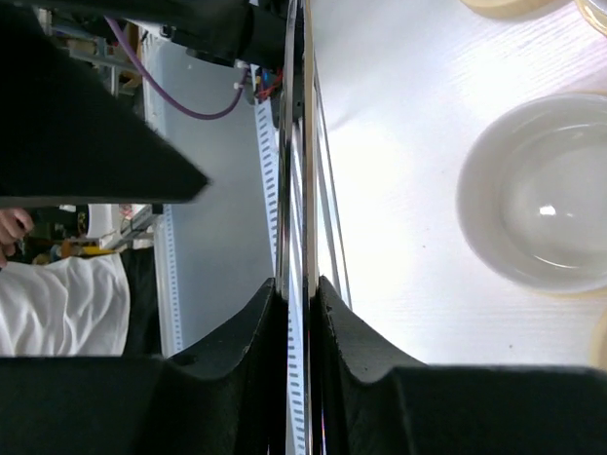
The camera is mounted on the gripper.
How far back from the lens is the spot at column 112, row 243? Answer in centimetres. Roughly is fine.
101 centimetres
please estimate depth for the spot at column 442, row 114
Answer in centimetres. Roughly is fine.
32 centimetres
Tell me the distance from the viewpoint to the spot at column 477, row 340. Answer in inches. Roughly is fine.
12 inches
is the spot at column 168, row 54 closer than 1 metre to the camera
Yep
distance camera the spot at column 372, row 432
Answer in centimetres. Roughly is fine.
5 centimetres
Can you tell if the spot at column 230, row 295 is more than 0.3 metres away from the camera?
Yep
